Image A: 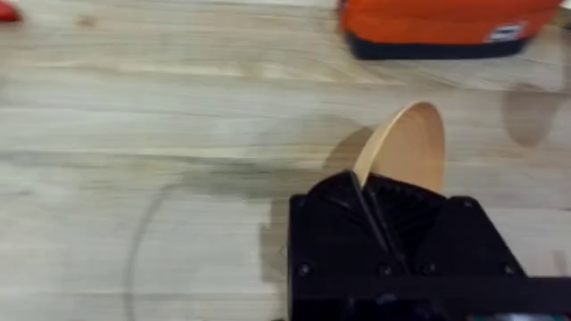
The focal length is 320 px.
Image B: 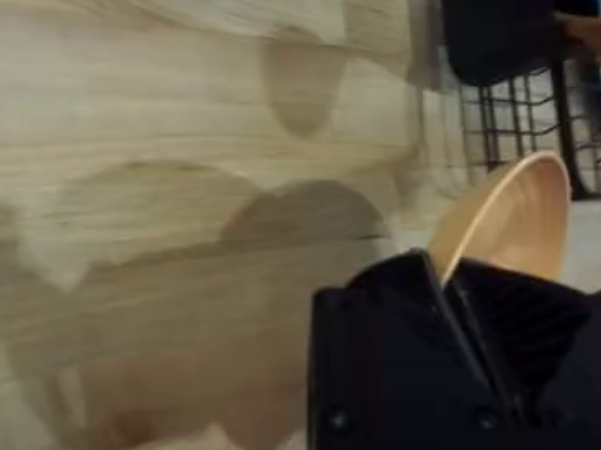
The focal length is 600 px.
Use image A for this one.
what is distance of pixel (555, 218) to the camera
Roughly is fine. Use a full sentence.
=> The range from the camera to pixel (555, 218) is 0.37 m.
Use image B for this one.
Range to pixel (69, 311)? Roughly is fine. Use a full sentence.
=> Pixel (69, 311) has a depth from the camera of 0.29 m.
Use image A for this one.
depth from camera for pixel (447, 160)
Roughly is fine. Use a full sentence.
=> Pixel (447, 160) sits 0.37 m from the camera.
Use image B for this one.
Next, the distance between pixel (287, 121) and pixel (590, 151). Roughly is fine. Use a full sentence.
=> The 3D distance between pixel (287, 121) and pixel (590, 151) comes to 0.40 m.
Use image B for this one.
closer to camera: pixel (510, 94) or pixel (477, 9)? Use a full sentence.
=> The nearer to the camera, of pixel (510, 94) and pixel (477, 9), is pixel (477, 9).
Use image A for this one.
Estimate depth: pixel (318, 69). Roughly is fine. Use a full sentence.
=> Seen from the camera, pixel (318, 69) lies at a depth of 0.39 m.
